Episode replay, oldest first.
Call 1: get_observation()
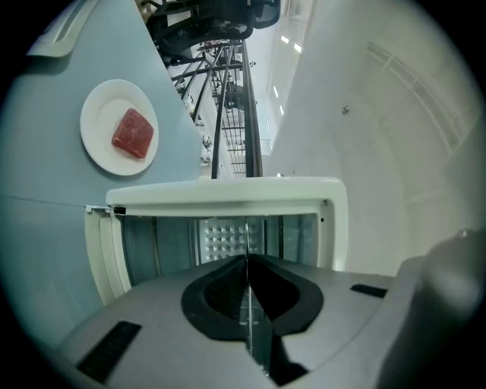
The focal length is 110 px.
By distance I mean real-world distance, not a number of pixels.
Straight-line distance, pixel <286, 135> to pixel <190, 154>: 4097 mm.
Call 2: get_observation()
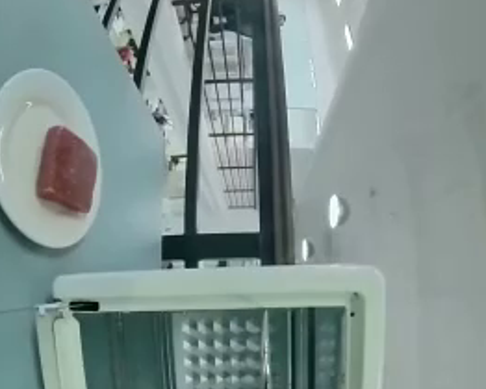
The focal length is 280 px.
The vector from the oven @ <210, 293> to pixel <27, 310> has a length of 146 mm.
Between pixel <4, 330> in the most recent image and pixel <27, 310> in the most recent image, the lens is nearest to pixel <4, 330> in the most recent image.
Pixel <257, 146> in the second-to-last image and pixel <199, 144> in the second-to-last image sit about 284 mm from each other.
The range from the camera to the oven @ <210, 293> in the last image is 175 mm.
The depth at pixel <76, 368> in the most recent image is 170 mm.
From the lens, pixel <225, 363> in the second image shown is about 380 mm away.
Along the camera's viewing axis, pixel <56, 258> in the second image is 223 mm out.
